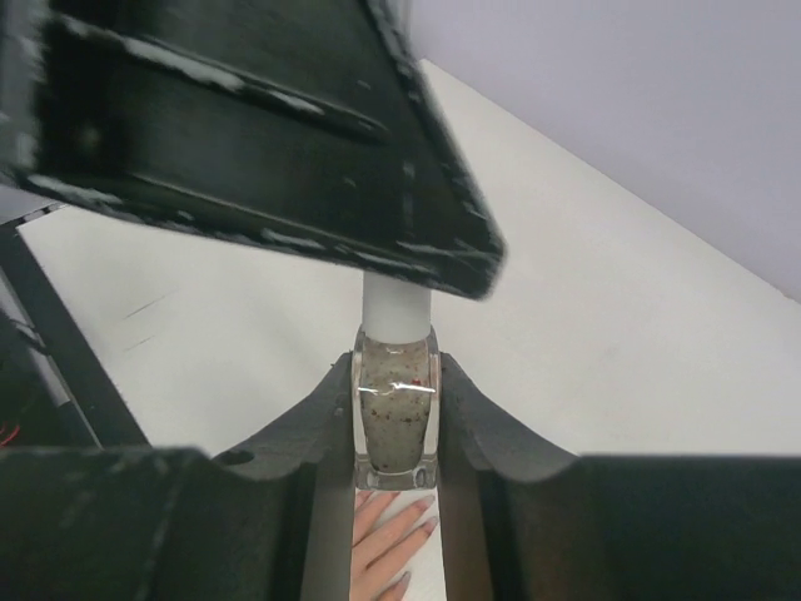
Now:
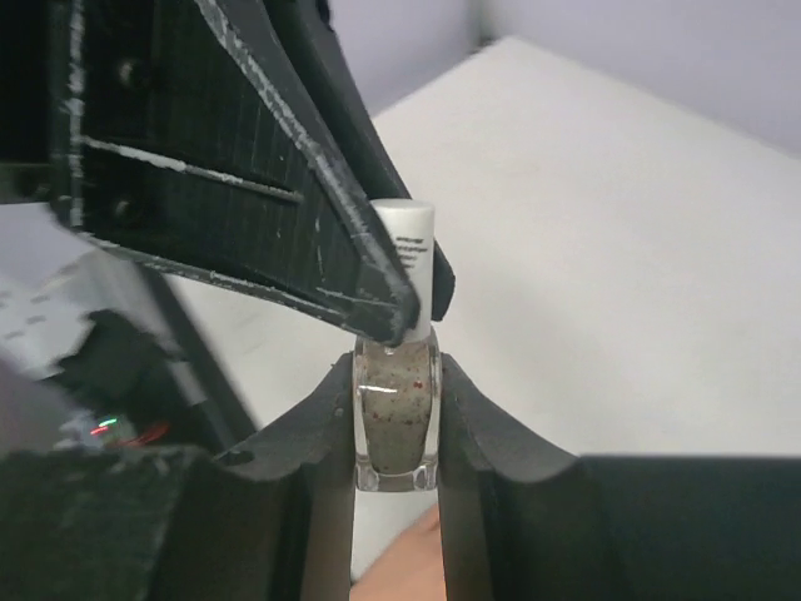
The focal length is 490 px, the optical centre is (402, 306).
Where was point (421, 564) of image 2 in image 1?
hidden
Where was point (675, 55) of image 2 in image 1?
[591, 111]
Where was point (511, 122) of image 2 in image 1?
hidden
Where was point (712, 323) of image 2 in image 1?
[605, 353]
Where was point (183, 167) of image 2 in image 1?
moved
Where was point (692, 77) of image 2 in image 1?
[604, 133]
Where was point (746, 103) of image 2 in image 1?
[644, 164]
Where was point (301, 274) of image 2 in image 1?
moved
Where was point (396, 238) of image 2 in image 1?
moved
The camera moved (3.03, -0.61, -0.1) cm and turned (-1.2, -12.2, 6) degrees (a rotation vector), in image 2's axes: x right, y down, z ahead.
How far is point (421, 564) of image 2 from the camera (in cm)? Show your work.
Same point in image 1: hidden, so can't triangulate
Estimated depth ≈ 38.7 cm
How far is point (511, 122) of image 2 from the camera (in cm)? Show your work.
Same point in image 1: hidden, so can't triangulate
Estimated depth ≈ 72.9 cm
